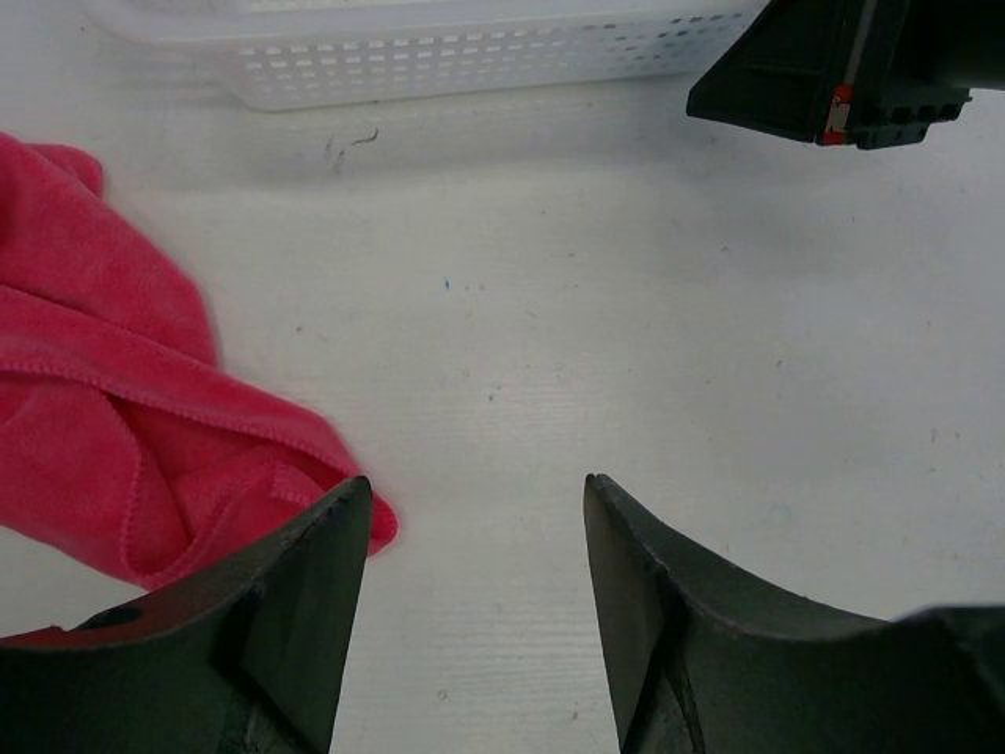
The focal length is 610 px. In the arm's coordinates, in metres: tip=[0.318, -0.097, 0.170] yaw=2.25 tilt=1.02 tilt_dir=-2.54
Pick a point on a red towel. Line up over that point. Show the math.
Red towel: at (148, 464)
Spot straight below the gripper: (453, 487)
Error right in the image ≈ -0.127 m
Error up in the image ≈ 0.009 m
Image right, in the arm's axes = (cos(yaw), sin(yaw)) = (cos(2.25), sin(2.25)) = (-0.628, 0.778)
Image up, in the arm's axes = (-sin(yaw), cos(yaw)) = (-0.778, -0.628)
Move = error right * image right + error up * image up = -0.127 * (-0.628, 0.778) + 0.009 * (-0.778, -0.628) = (0.073, -0.104) m
Goal = tip + move = (0.318, -0.097) + (0.073, -0.104) = (0.391, -0.201) m
Length of the move = sqrt(0.073^2 + (-0.104)^2) = 0.127 m
Lined up already (within 0.02 m)? 0.127 >= 0.02, so no
